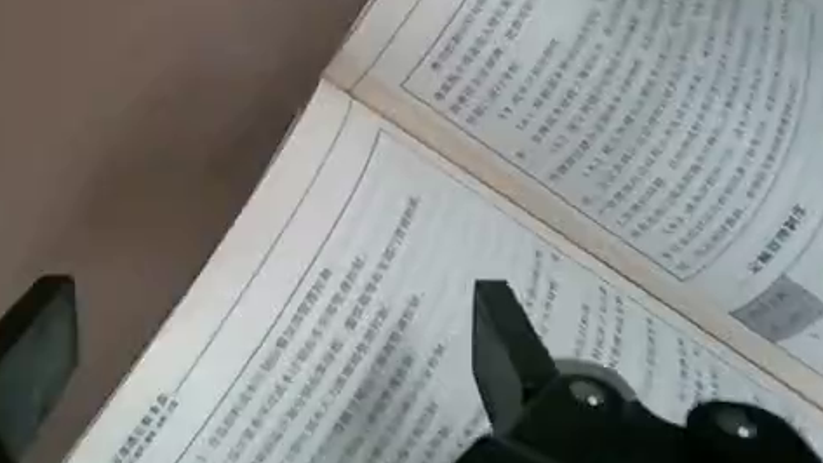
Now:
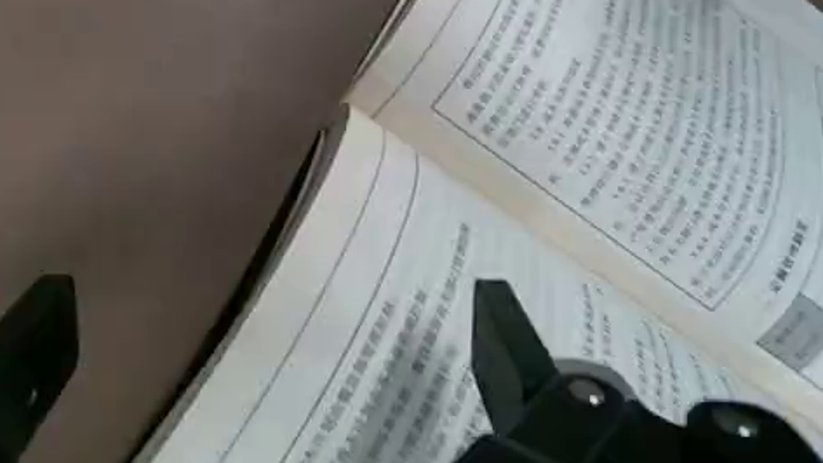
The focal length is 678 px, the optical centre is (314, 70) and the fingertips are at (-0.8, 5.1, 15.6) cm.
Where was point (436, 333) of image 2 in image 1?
[371, 297]
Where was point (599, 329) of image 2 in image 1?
[542, 295]
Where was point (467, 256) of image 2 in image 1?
[410, 229]
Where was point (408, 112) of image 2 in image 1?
[378, 89]
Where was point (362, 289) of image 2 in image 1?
[301, 260]
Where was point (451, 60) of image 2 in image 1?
[421, 41]
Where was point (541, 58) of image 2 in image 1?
[517, 39]
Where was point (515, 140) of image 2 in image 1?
[482, 118]
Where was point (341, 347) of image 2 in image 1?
[278, 307]
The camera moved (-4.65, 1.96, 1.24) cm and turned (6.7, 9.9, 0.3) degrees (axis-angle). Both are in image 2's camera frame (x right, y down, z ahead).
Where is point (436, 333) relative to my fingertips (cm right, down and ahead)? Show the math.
In image 1: (371, 297)
Lens distortion: small
Without the rotation = (371, 297) rotated by (-6.7, -9.9, -0.3) degrees = (255, 389)
Disparity in x = 255 - 436 = -181 px
Pixels from centre = 255 - 314 = -59 px
Depth = (focal length · move right - pixels from centre · move ahead) / disparity = (678 · (-4.65) - (-59) · 1.24) / (-181) = (-3152.7 - (-73.16)) / (-181) = -3079.54 / (-181) = 17.0 cm
Right of the camera = (x - centre x) · depth / focal length = (436 - 314) · 17.0 / 678 = 3.1 cm
Down from the camera = (y - centre y) · depth / focal length = (333 - 70) · 17.0 / 678 = 6.6 cm
From the fingertips = (right, down, depth) - fingertips = (3.1, 6.6, 17.0) - (-0.8, 5.1, 15.6) = (3.9, 1.5, 1.4) cm
Between the fingers? maybe
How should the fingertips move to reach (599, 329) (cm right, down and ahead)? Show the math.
In image 1: (542, 295)
Lens distortion: small
Without the rotation = (542, 295) rotated by (-6.7, -9.9, -0.3) degrees = (426, 374)
Disparity in x = 426 - 599 = -173 px
Pixels from centre = 426 - 314 = 112 px
Depth = (focal length · move right - pixels from centre · move ahead) / disparity = (678 · (-4.65) - 112 · 1.24) / (-173) = (-3152.7 - 138.88) / (-173) = -3291.58 / (-173) = 19.0 cm
Right of the camera ≈ 8.1 cm
Down from the camera ≈ 7.4 cm
From the fingertips = (right, down, depth) - fingertips = (8.1, 7.4, 19.0) - (-0.8, 5.1, 15.6) = (8.9, 2.3, 3.4) cm
Between the fingers? no
